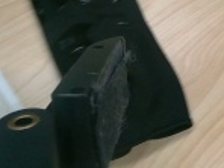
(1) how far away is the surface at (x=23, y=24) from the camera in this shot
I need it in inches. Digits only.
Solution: 13
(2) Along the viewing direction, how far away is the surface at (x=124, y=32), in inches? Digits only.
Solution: 12
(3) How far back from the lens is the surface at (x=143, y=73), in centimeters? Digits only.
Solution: 30
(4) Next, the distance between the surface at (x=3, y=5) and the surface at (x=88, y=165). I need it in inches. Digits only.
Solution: 11
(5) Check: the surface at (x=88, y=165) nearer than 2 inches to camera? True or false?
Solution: false
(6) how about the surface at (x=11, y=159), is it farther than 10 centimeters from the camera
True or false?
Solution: false
